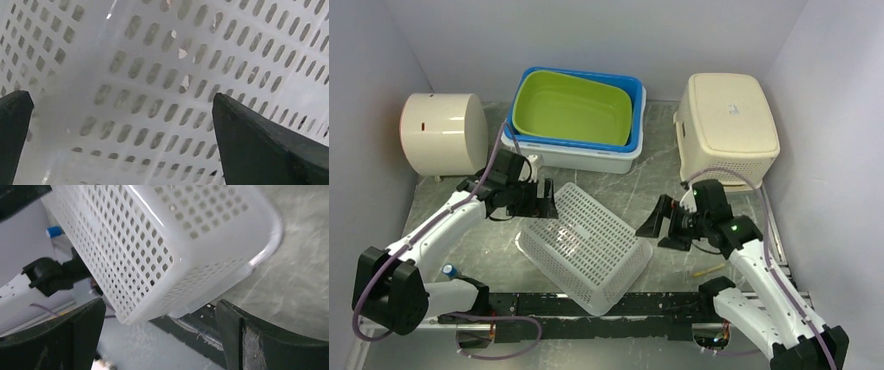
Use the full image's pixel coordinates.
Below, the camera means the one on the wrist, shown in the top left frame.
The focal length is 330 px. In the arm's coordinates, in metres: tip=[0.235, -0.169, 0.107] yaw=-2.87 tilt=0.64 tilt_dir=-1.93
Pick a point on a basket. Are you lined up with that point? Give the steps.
Basket: pixel (202, 23)
Spot straight below the gripper: (137, 101)
Offset right in the picture ≈ 0.028 m
Offset up in the picture ≈ 0.035 m
Picture right, in the arm's axes = (cos(yaw), sin(yaw)) = (cos(-2.87), sin(-2.87)) = (-0.963, -0.268)
Picture up, in the arm's axes = (-sin(yaw), cos(yaw)) = (0.268, -0.963)
Move = offset right × picture right + offset up × picture up = 0.028 × (-0.963, -0.268) + 0.035 × (0.268, -0.963) = (-0.018, -0.041) m
New position = tip + move = (0.235, -0.169) + (-0.018, -0.041) = (0.217, -0.210) m
Distance to move = √((-0.018)² + (-0.041)²) = 0.045 m
Lined up (within 0.02 m)? 0.045 ≥ 0.02, so no
